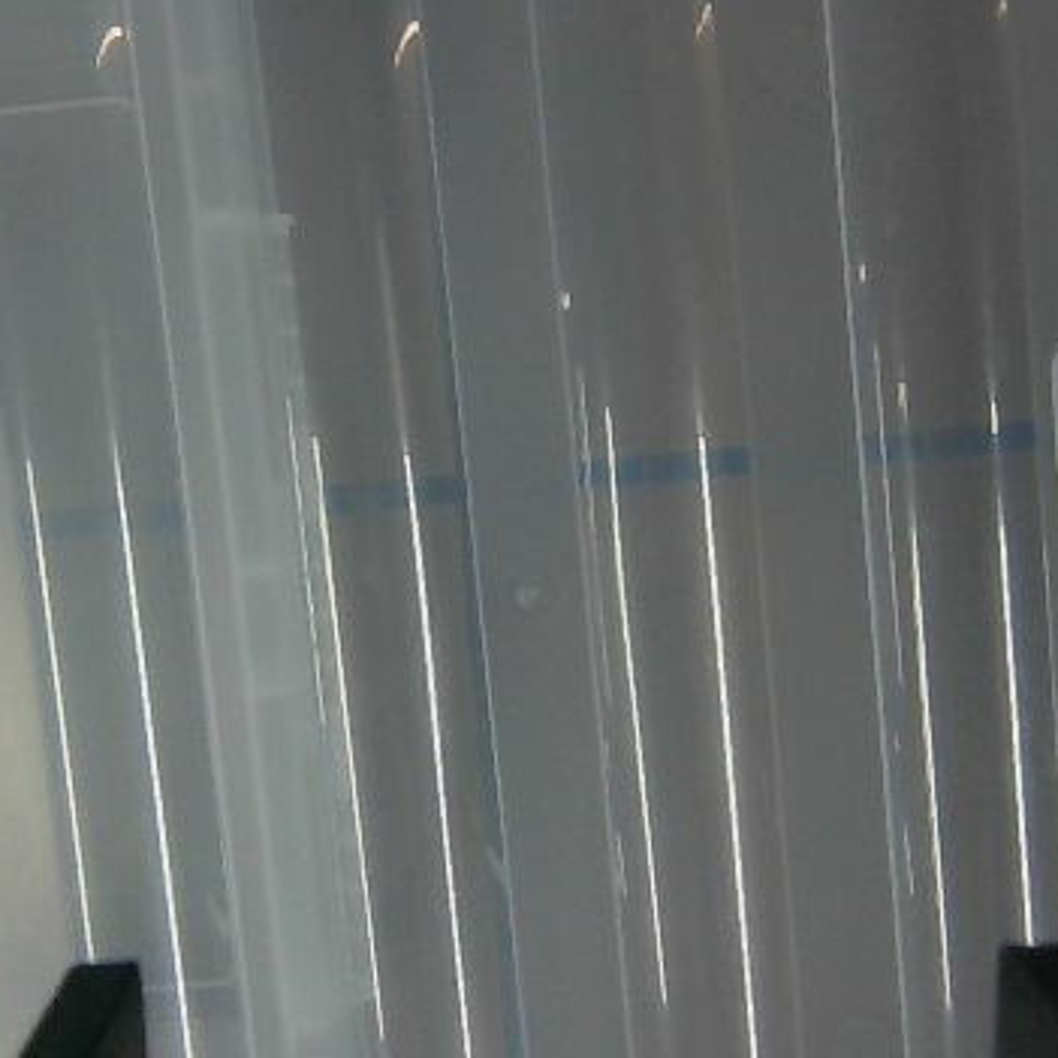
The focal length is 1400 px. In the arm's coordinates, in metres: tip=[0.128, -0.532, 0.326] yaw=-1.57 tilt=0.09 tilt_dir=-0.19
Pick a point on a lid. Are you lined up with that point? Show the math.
Lid: pixel (513, 513)
Going straight down, the gripper lands at: (481, 627)
Offset right in the picture ≈ 0.012 m
Offset up in the picture ≈ 0.040 m
Picture right, in the arm's axes = (cos(yaw), sin(yaw)) = (cos(-1.57), sin(-1.57)) = (0.001, -1.000)
Picture up, in the arm's axes = (-sin(yaw), cos(yaw)) = (1.000, 0.001)
Move = offset right × picture right + offset up × picture up = 0.012 × (0.001, -1.000) + 0.040 × (1.000, 0.001) = (0.040, -0.012) m
New position = tip + move = (0.128, -0.532) + (0.040, -0.012) = (0.168, -0.544) m
Distance to move = √(0.040² + (-0.012)²) = 0.042 m
Lined up (within 0.02 m)? 0.042 ≥ 0.02, so no
